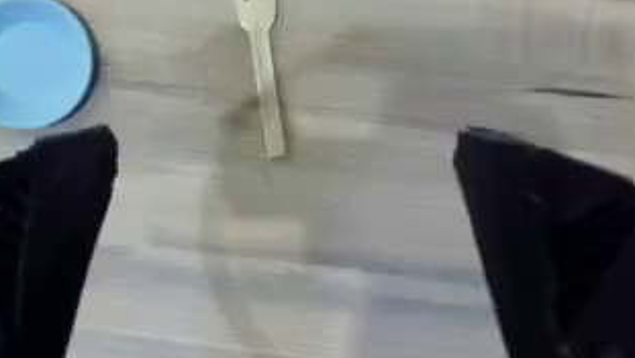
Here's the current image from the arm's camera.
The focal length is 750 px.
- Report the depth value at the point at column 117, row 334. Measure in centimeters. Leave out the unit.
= 45.4
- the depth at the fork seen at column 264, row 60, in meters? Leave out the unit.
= 0.432
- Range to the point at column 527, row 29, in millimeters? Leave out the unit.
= 443
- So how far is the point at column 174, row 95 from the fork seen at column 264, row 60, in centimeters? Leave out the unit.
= 5.7
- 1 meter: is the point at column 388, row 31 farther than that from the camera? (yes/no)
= no
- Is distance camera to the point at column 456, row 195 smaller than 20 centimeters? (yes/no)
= no
